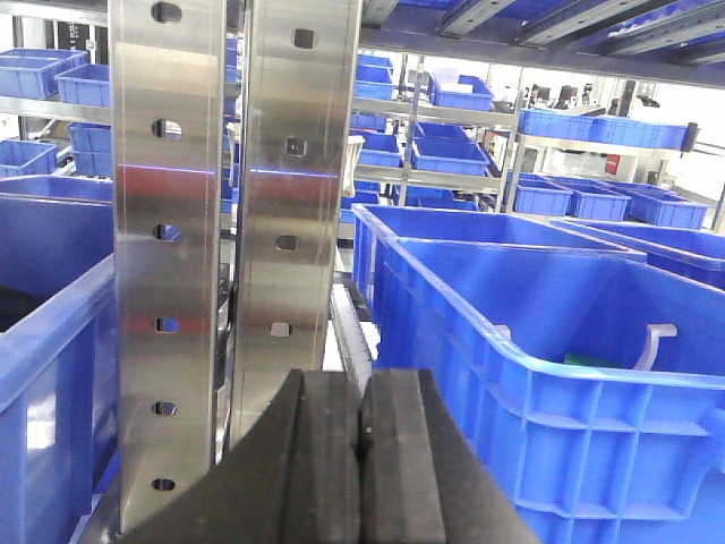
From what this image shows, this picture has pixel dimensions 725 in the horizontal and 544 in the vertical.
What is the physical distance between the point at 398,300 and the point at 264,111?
0.35 metres

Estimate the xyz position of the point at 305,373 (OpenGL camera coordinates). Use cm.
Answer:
(-0.9, -2.4, -10.7)

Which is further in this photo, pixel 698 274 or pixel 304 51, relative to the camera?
pixel 698 274

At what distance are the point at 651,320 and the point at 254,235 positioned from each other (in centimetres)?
55.4

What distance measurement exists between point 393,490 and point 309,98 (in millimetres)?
197

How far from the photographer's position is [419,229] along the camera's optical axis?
111.4 centimetres

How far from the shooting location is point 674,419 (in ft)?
0.90

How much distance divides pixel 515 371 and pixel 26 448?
0.739 feet

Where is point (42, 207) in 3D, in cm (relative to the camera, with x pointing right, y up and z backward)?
(-34.2, 4.3, -62.7)

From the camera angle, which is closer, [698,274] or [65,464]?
[65,464]

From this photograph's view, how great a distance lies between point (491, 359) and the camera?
31.4 cm

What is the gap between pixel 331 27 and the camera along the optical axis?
0.23 metres

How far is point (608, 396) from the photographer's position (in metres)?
0.27

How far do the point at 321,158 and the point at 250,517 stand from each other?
0.20m

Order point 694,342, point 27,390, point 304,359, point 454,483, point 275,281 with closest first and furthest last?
point 454,483, point 27,390, point 275,281, point 304,359, point 694,342

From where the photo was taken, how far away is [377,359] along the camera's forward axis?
59.6 cm

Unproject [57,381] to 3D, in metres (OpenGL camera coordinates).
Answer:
(-0.135, -0.062, -0.260)

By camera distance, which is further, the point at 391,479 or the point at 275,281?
the point at 275,281

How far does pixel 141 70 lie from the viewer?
225 millimetres

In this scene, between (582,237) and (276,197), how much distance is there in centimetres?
79.5

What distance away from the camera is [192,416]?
0.28 meters

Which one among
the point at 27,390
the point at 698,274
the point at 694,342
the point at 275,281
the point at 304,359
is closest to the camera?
the point at 27,390

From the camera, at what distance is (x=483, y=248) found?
0.69m
